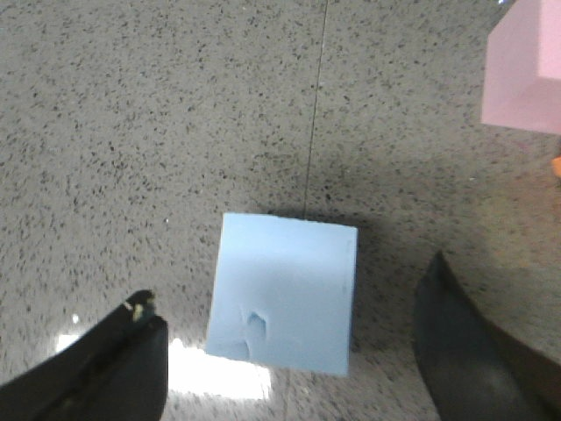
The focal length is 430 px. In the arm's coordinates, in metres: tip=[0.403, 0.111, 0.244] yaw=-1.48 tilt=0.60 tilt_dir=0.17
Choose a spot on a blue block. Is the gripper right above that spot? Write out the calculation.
Blue block: pixel (281, 310)
Spot straight below the gripper: (296, 314)
Gap right in the picture ≈ -0.006 m
Gap up in the picture ≈ 0.002 m
Picture right, in the arm's axes = (cos(yaw), sin(yaw)) = (cos(-1.48), sin(-1.48)) = (0.091, -0.996)
Picture up, in the arm's axes = (-sin(yaw), cos(yaw)) = (0.996, 0.091)
Move = gap right · picture right + gap up · picture up = -0.006 · (0.091, -0.996) + 0.002 · (0.996, 0.091) = (0.001, 0.006) m
Target = tip + move = (0.403, 0.111) + (0.001, 0.006) = (0.404, 0.117) m
Distance to move = √(0.001² + 0.006²) = 0.006 m
Lined up (within 0.02 m)? 0.006 < 0.02, so yes
